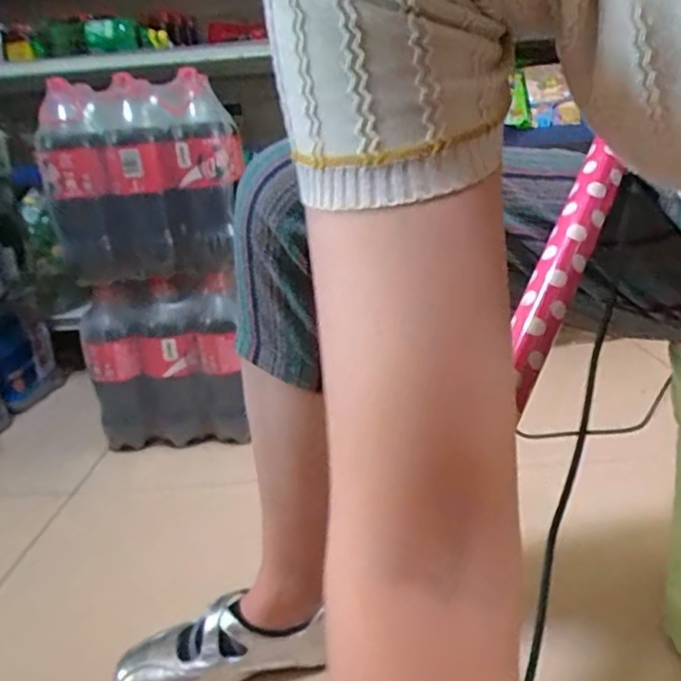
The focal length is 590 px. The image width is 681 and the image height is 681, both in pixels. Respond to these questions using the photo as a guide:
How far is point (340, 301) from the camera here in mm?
235

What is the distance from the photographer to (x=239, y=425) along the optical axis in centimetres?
111.6

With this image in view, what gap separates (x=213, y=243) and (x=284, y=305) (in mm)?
590

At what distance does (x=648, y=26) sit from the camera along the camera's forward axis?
185 mm

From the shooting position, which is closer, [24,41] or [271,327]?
[271,327]

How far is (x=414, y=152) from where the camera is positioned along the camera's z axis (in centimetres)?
20.8

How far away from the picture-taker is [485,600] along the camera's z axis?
0.729 ft

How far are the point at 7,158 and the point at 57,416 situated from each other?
0.697 metres

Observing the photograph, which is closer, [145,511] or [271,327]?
[271,327]

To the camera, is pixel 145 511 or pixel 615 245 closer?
pixel 615 245

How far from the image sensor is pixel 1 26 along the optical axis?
6.250 ft

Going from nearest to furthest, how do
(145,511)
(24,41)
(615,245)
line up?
(615,245), (145,511), (24,41)

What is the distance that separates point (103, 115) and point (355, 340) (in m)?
0.995

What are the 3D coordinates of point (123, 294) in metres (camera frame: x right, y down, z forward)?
(-0.390, -0.082, 1.058)

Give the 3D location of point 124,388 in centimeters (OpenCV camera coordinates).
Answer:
(-38.8, 8.6, 105.6)

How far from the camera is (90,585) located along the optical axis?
85.4 centimetres

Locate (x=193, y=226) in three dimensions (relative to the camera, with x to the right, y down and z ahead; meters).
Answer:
(-0.251, -0.195, 1.005)

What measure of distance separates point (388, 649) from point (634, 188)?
398 mm

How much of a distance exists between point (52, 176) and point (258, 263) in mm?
685

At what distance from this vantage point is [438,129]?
0.680 feet

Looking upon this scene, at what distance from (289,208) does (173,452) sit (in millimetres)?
759

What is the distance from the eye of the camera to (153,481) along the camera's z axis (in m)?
1.021

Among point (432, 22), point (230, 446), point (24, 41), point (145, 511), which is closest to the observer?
point (432, 22)
